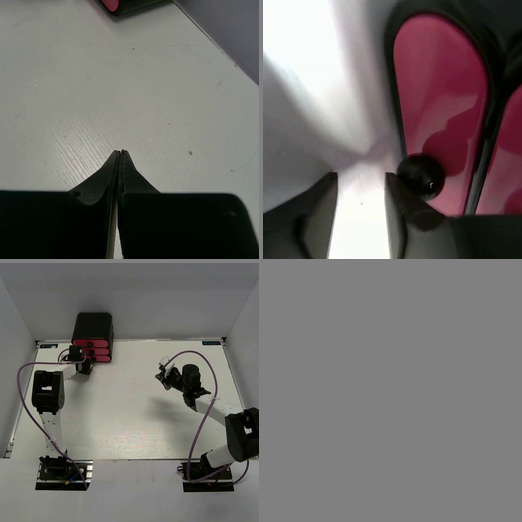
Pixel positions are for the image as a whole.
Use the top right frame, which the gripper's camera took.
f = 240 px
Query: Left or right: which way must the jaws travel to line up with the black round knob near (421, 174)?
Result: right
